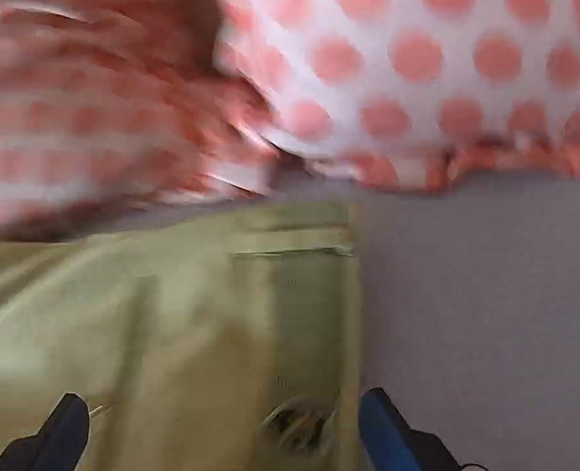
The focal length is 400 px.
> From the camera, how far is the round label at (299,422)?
In camera coordinates, the round label at (299,422) has a depth of 5.3 inches.
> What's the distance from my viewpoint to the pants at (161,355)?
From where the picture was taken, the pants at (161,355) are about 6.5 inches away.
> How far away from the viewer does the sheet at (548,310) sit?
From the look of it, the sheet at (548,310) is 6.2 inches from the camera.
